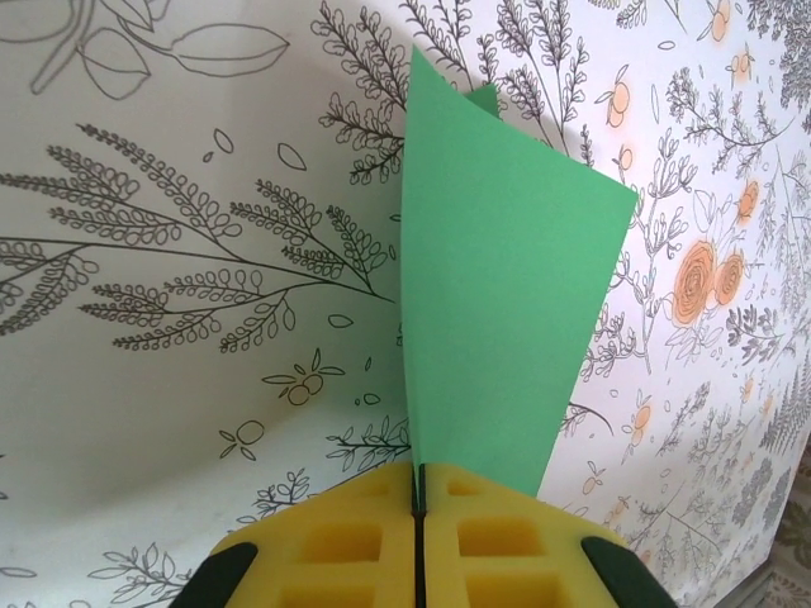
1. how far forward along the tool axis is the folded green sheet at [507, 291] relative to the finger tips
roughly 4.9 centimeters
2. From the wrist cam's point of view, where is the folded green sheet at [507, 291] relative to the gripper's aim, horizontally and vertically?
right: 2.4 centimeters / up: 1.8 centimeters
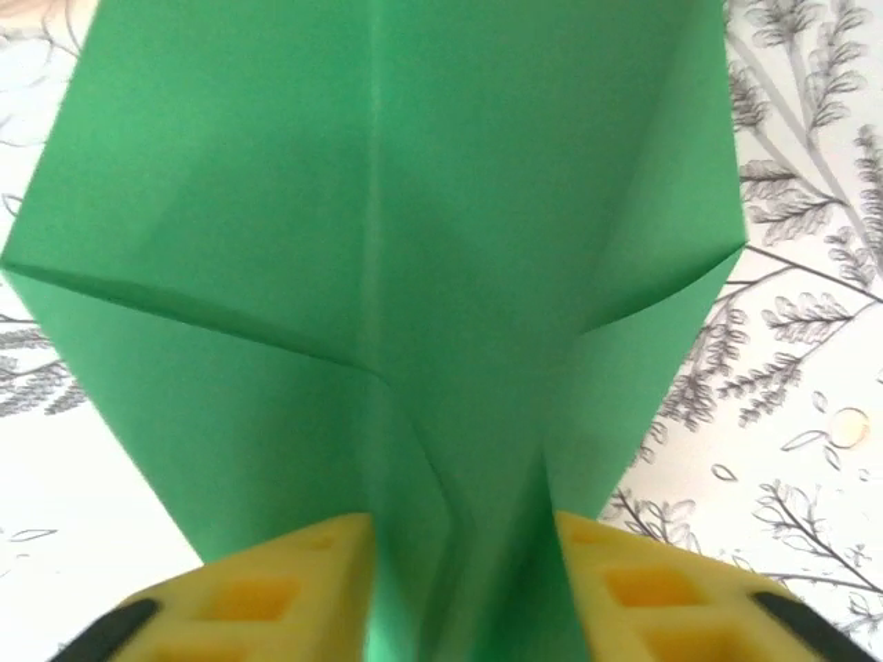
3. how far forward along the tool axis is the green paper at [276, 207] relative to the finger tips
roughly 1.1 centimeters
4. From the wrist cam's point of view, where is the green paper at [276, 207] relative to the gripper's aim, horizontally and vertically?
left: 2.6 centimeters / up: 5.4 centimeters
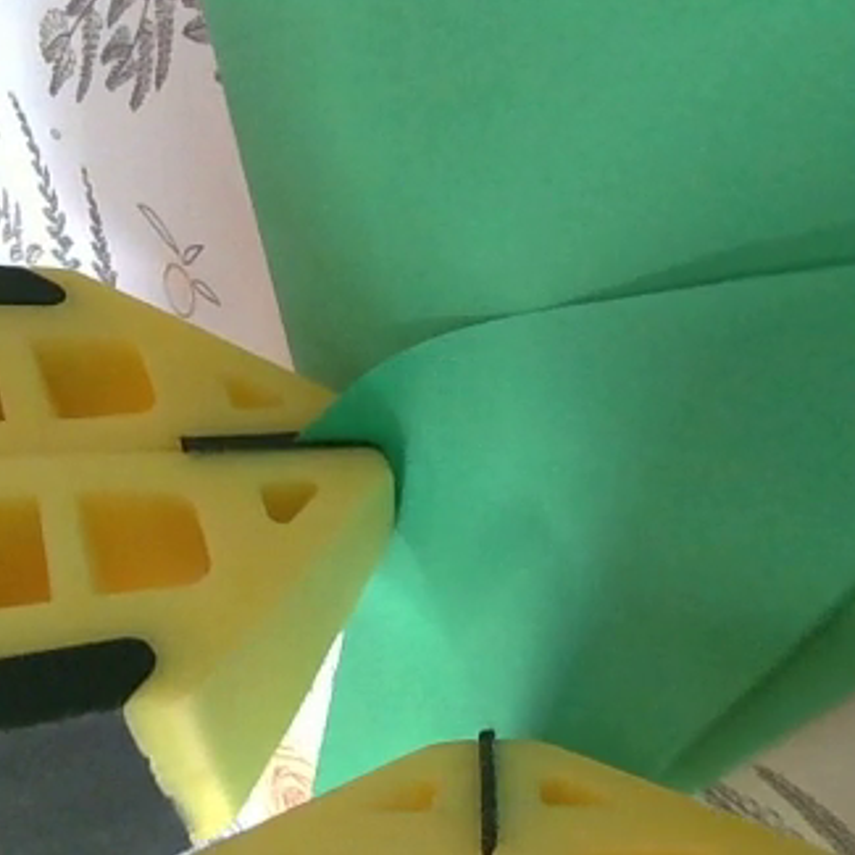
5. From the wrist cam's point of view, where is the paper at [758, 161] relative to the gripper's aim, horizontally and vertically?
right: 1.7 centimeters / up: 5.7 centimeters
